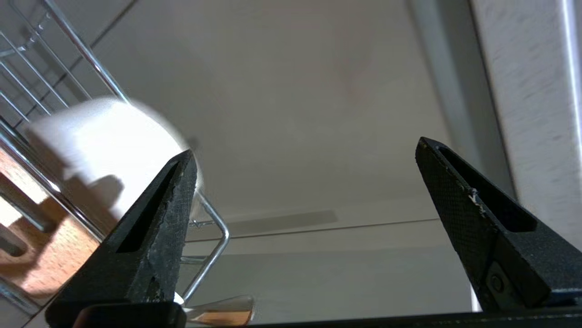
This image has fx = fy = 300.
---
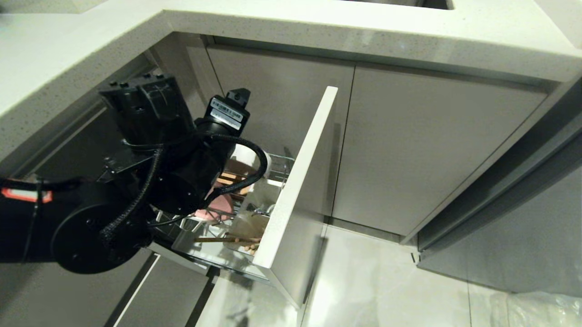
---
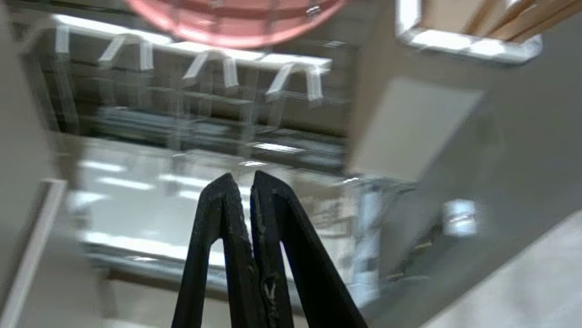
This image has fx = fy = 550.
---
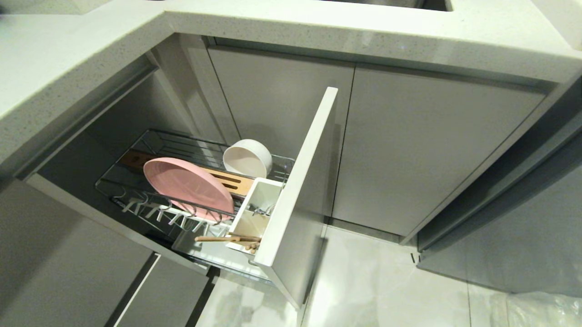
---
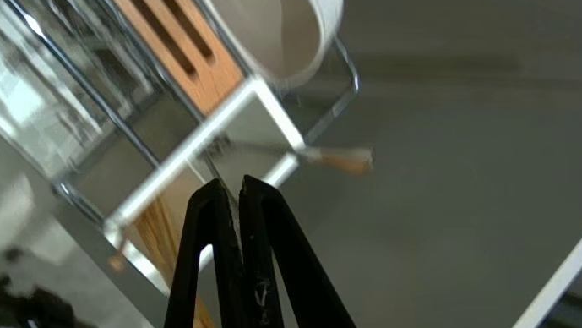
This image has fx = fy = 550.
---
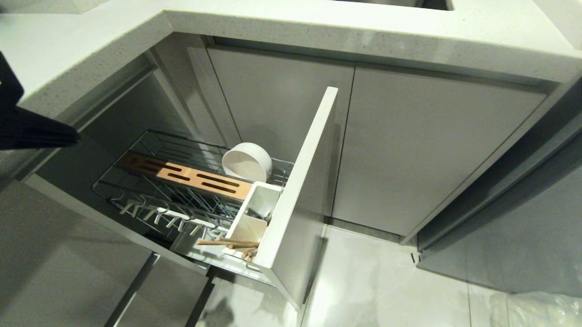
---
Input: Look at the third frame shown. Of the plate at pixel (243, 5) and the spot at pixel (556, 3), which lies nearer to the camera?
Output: spot at pixel (556, 3)
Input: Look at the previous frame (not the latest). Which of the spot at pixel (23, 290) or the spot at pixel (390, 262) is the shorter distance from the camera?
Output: spot at pixel (390, 262)
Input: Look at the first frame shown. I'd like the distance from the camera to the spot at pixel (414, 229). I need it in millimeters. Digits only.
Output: 292
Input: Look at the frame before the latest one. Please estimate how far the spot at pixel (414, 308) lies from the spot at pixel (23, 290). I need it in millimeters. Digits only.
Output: 804
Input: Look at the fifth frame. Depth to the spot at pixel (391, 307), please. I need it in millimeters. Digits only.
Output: 304
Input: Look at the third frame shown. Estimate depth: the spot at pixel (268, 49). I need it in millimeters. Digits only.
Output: 442
